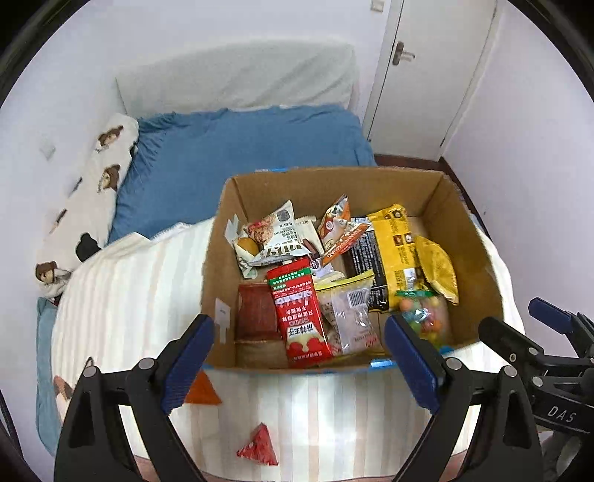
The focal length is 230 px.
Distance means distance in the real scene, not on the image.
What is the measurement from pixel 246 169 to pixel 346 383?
2.851ft

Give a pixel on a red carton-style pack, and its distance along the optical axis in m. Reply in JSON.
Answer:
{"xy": [301, 315], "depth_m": 0.274}

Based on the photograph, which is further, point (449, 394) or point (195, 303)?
point (195, 303)

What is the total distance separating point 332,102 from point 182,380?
151.6 cm

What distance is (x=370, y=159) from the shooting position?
1.02 meters

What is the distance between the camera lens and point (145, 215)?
0.76 meters

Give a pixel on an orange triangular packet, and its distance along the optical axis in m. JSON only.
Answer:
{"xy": [202, 389], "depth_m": 0.235}

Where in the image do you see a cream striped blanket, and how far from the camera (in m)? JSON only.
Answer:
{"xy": [126, 297], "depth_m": 0.280}

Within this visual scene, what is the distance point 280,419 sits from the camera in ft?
0.76

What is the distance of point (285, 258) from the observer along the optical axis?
0.30m

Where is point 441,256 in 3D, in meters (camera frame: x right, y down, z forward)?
(0.193, 0.006, 0.265)

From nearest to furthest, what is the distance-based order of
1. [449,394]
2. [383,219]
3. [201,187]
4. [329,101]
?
[449,394]
[383,219]
[201,187]
[329,101]

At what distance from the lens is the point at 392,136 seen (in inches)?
62.18

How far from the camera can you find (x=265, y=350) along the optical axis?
0.909ft

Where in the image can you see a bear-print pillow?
(89, 193)

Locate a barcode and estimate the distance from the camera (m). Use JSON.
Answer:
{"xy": [357, 299], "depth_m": 0.258}

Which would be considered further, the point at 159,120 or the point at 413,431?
the point at 159,120

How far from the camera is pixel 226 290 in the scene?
0.27 m

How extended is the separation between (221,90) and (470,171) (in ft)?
6.42

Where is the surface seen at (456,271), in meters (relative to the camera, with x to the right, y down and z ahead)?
(0.231, 0.028, 0.274)

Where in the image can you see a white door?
[431,74]

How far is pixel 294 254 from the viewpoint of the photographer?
0.29 meters
